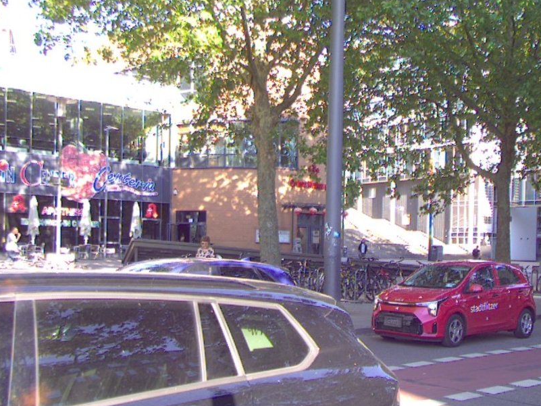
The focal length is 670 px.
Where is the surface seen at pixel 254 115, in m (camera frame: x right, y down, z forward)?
(-0.44, -2.35, 18.96)

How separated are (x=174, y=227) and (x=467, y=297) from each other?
36.2 meters

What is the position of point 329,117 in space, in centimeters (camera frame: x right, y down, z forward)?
(134, -183, 1534)

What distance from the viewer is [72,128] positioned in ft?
147

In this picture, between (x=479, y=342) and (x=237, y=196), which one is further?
(x=237, y=196)

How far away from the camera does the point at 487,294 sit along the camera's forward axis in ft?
39.6

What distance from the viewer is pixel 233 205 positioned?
148 ft

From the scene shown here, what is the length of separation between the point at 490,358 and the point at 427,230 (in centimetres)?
6660

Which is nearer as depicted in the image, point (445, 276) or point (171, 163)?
point (445, 276)

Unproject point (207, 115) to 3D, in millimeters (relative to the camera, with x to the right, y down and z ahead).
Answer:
(-2279, -3033, 24532)

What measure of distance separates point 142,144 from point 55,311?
1742 inches

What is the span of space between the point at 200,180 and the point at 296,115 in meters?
27.8

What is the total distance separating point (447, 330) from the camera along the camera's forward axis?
11297mm

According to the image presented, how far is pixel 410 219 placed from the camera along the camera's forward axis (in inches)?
3092

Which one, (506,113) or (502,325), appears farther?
(506,113)

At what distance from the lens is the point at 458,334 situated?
37.6 ft

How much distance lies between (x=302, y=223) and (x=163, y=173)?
10140 millimetres

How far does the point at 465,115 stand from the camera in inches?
1104

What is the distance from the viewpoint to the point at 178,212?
165 ft

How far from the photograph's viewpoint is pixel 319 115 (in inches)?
735

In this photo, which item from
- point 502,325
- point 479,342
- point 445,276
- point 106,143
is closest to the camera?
point 479,342

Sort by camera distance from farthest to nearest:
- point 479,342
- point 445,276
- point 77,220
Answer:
point 77,220, point 445,276, point 479,342

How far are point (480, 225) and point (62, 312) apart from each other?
72.8 meters
